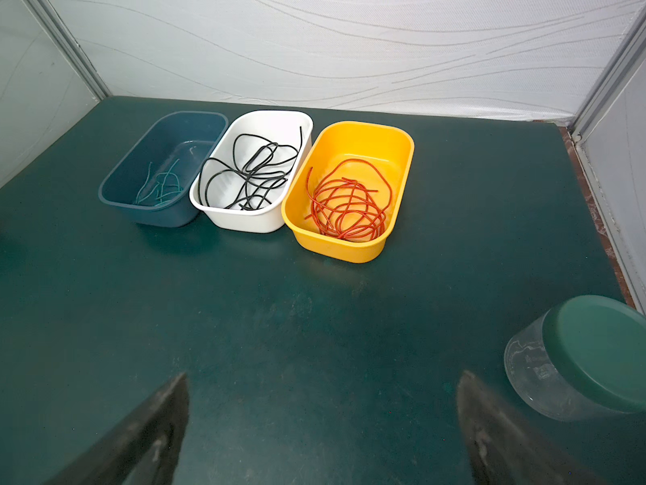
Question: what's the real distance point <24, 456> to the worktop located at <300, 314>
a: 18.1 centimetres
b: 121.0 centimetres
c: 64.2 centimetres
d: 34.1 centimetres
Answer: d

Question: Estimate how far point <169, 23> lies from point <336, 334> in the physical scene.
a: 158.8 centimetres
b: 71.5 centimetres
c: 236.6 centimetres
d: 106.5 centimetres
Answer: b

Question: please estimate depth for point <142, 116>
a: 69.9 centimetres
b: 123.9 centimetres
Answer: a

Question: please estimate depth for point <24, 456>
a: 18.2 centimetres
b: 31.7 centimetres
Answer: b

Question: Of the two, the worktop located at <300, 314> and point <169, 23>, which is closest to the camera?
a: the worktop located at <300, 314>
b: point <169, 23>
Answer: a

